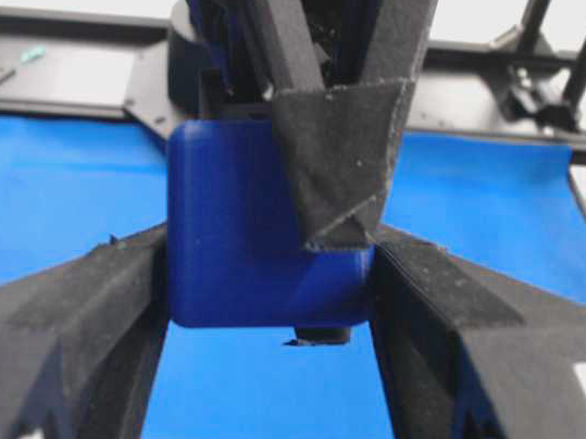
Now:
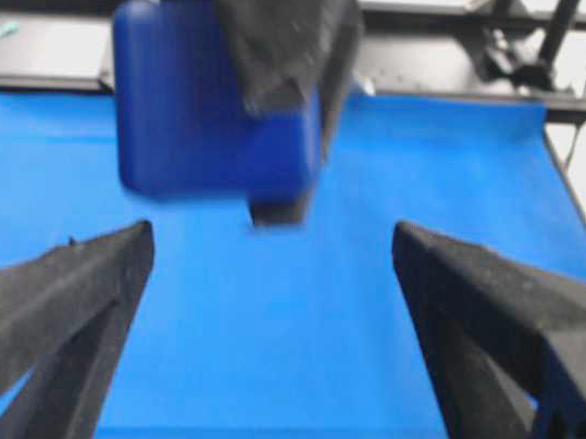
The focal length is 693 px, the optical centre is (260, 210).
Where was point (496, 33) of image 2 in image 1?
[520, 72]
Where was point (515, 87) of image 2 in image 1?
[540, 127]
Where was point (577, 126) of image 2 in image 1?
out of view
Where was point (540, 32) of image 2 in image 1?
[566, 72]
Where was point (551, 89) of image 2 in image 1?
[576, 130]
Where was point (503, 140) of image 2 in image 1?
[527, 181]
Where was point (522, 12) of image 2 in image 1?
[547, 52]
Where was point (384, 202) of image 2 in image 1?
hidden
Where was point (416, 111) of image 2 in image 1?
[440, 149]
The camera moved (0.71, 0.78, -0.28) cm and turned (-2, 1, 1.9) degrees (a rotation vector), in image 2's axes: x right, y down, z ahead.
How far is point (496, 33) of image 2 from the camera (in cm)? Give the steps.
Same point in image 1: (520, 72)
Lens distortion: small
With the camera's turn undone = (520, 72) rotated by (2, -1, -1.9) degrees = (503, 39)
Parallax in x = 503 − 496 = 7 px, too small to triangulate
Estimated depth ≈ 75.5 cm
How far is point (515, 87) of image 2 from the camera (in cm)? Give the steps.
Same point in image 1: (540, 127)
Lens distortion: small
With the camera's turn undone = (540, 127) rotated by (2, -1, -1.9) degrees = (524, 94)
Parallax in x = 524 − 515 = 9 px, too small to triangulate
Estimated depth ≈ 69.4 cm
